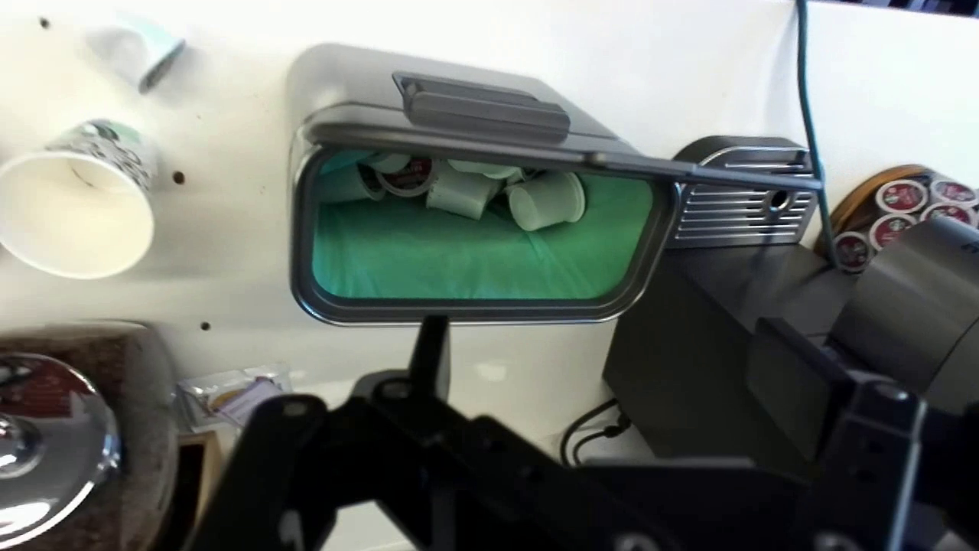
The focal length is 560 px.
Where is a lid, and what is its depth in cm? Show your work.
Pixel: (59, 433)
Endpoints: (60, 361), (60, 520)
Size in the image = 520 - 361 = 159 px
Actual size ~ 10.8 cm
Depth = focal length * actual size / size in the image = 560 * 10.8 / 159 = 38.0 cm
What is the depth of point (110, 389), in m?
0.423
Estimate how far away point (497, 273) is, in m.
0.414
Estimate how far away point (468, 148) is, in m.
0.306
